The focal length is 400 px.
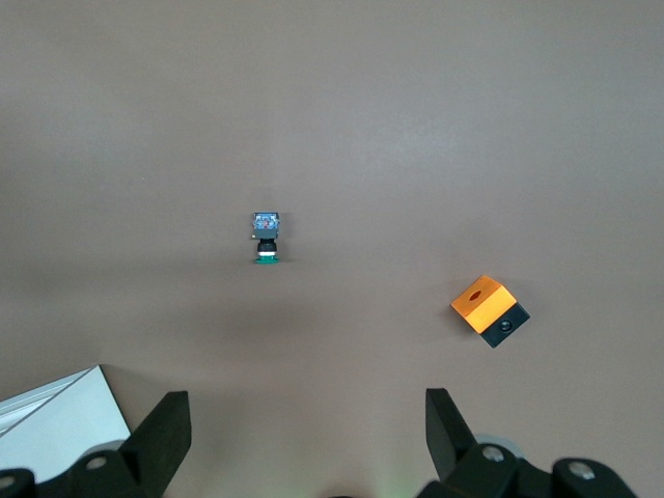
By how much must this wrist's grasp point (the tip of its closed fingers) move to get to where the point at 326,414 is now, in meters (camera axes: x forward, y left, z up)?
(0.514, 0.003, -0.218)

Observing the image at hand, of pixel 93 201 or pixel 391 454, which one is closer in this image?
pixel 93 201

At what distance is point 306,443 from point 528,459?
1.267 feet

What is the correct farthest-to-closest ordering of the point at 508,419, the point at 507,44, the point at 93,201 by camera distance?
the point at 508,419
the point at 93,201
the point at 507,44

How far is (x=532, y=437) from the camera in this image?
68.4cm

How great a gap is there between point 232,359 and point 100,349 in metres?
0.22

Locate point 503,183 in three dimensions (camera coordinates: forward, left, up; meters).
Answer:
(0.616, -0.261, 0.104)

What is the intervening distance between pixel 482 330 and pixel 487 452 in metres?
0.50

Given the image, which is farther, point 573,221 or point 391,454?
point 391,454

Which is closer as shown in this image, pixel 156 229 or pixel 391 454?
pixel 156 229

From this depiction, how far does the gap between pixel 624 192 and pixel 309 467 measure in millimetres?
683

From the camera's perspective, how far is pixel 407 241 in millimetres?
632

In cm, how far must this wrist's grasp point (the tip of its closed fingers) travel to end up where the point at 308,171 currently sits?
48.8

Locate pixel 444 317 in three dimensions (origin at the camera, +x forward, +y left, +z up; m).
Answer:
(0.651, -0.179, -0.109)

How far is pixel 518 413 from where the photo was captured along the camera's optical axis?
0.68 metres

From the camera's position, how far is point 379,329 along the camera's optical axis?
0.65m

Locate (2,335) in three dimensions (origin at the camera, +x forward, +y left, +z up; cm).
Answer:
(65.6, 54.7, -14.0)

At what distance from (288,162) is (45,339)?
0.50 meters

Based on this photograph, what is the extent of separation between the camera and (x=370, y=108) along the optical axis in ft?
1.97

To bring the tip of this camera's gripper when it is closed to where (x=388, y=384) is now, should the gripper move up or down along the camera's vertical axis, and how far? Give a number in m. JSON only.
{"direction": "down", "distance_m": 0.164}

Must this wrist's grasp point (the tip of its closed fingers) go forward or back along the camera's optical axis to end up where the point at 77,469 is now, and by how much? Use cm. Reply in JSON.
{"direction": "back", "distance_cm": 6.4}

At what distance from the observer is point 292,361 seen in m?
0.66

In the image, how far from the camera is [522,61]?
58.8 centimetres

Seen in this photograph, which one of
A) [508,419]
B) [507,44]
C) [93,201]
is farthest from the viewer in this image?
[508,419]

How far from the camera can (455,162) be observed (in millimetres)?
612

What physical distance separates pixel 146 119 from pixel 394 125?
1.230 ft

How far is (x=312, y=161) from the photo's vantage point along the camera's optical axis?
61.3cm
